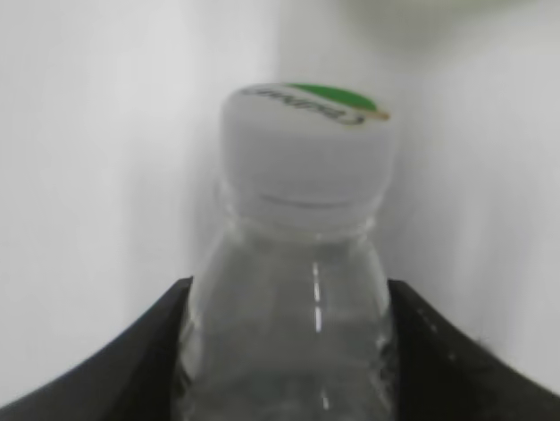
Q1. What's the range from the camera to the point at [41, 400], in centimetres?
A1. I'd estimate 6.7 cm.

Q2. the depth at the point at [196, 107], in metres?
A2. The point at [196, 107] sits about 0.149 m away.

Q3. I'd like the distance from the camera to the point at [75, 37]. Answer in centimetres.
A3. Depth: 14.2 cm.

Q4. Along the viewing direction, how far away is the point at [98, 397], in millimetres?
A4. The point at [98, 397] sits about 68 mm away.

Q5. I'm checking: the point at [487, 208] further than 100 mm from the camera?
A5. Yes.

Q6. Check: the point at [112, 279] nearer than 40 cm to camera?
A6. Yes.

